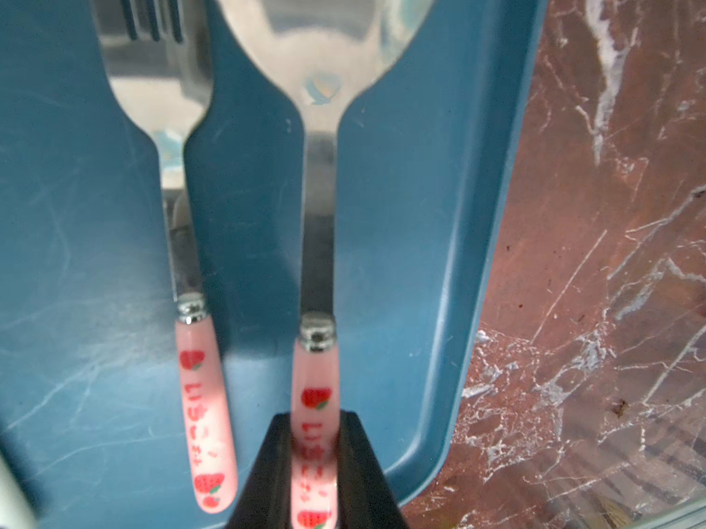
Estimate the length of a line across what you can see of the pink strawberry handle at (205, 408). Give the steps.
Physical size ≈ 1.4 cm
Edges: (183, 412), (227, 406)
Size in the image = √((227 − 183)² + (412 − 406)²) = 44 px
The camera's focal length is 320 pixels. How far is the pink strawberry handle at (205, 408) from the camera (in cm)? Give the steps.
Depth = focal length × physical size ÷ size in the image = 320 × 1.4 ÷ 44 = 10.2 cm
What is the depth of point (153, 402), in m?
0.108
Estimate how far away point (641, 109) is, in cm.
12.7
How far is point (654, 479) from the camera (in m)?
0.265
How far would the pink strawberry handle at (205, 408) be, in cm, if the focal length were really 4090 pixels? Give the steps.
Depth = focal length × physical size ÷ size in the image = 4090 × 1.4 ÷ 44 = 130.1 cm
